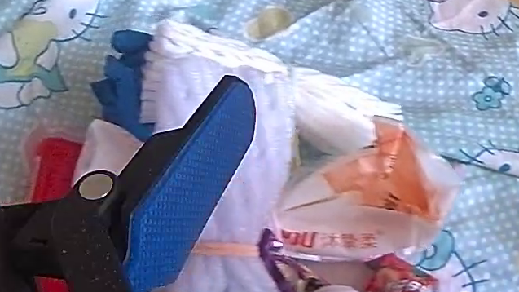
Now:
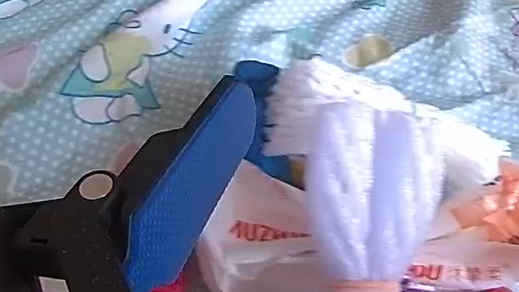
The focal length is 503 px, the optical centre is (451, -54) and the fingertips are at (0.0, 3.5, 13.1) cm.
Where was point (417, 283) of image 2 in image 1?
[292, 251]
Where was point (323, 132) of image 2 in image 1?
[166, 89]
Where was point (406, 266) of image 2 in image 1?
[267, 230]
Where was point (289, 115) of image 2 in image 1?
[151, 79]
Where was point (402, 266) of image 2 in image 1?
[254, 228]
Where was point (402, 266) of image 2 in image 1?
[257, 229]
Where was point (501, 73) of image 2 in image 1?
[405, 37]
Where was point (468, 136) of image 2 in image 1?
[355, 100]
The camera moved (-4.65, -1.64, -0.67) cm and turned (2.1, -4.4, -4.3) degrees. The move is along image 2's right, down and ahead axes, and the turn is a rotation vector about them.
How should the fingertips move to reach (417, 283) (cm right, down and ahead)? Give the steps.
Match in image 1: (292, 251)
Lens distortion: too large to triangulate
Depth by eye ≈ 17.7 cm
Right of the camera ≈ -1.4 cm
Down from the camera ≈ 14.2 cm
Offset = (right, down, depth) - fingertips = (-1.4, 14.2, 17.7) - (0.0, 3.5, 13.1) = (-1.4, 10.7, 4.6) cm
Would closing now pinch that exact spot? no
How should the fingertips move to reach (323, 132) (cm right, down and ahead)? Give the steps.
Match in image 1: (166, 89)
Lens distortion: too large to triangulate
Depth by eye ≈ 15.8 cm
Right of the camera ≈ -4.3 cm
Down from the camera ≈ 6.3 cm
Offset = (right, down, depth) - fingertips = (-4.3, 6.3, 15.8) - (0.0, 3.5, 13.1) = (-4.3, 2.8, 2.7) cm
Would closing now pinch that exact spot? no
